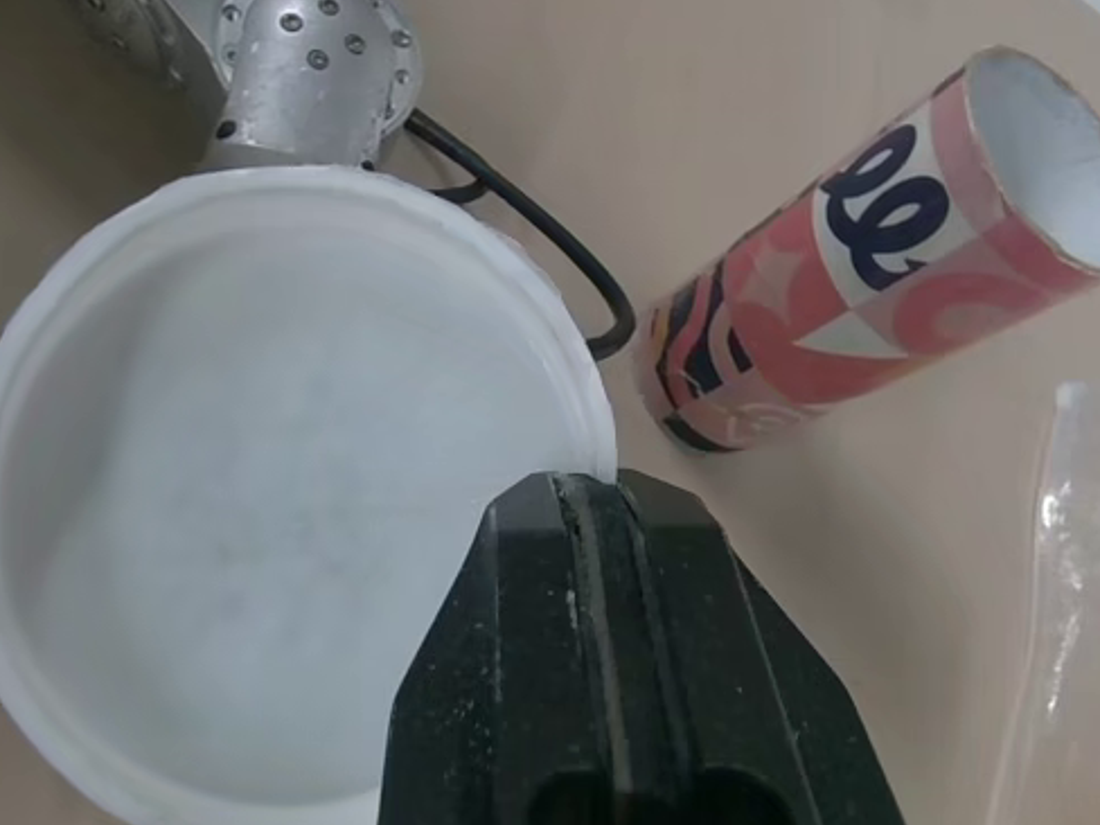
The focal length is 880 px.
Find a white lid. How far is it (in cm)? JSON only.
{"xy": [213, 551], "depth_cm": 11.6}
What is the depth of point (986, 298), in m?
0.22
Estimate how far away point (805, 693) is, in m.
0.06
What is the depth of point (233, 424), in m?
0.12
